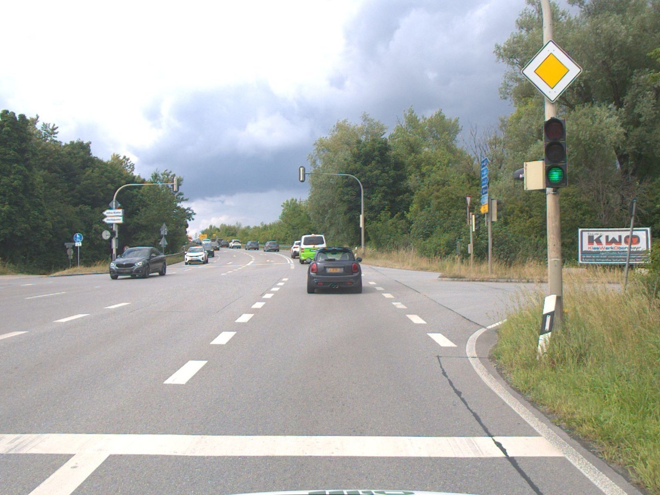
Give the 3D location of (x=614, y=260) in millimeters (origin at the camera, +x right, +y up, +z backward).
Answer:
(14736, -661, -34669)

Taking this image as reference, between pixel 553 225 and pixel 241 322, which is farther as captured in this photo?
pixel 553 225

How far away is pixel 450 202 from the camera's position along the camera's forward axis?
154 ft

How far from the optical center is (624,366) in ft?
23.1

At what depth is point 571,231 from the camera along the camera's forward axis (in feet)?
124

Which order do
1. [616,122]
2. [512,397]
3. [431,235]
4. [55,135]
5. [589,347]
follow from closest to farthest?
[512,397] → [589,347] → [616,122] → [431,235] → [55,135]

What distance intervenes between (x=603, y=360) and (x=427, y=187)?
5246 centimetres

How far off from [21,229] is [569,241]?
3593 cm

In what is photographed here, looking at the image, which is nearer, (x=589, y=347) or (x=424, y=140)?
(x=589, y=347)

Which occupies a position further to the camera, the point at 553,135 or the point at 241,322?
the point at 553,135

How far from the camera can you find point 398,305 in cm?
1680

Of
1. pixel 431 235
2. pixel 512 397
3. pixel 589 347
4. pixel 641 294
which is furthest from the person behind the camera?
pixel 431 235

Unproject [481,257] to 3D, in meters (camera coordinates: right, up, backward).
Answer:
(8.65, -0.55, -38.11)

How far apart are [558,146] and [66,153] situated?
5159 cm

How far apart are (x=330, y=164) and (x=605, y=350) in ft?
194

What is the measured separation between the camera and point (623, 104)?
142 feet

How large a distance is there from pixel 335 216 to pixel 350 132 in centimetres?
927

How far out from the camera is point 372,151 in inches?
2415

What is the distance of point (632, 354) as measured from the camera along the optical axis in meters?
7.62

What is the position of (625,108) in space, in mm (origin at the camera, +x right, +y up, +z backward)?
(18288, 8200, -41335)

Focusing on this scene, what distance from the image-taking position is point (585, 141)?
131 feet

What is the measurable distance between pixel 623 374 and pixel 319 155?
66.9 m

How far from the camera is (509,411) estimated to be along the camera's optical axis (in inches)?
251
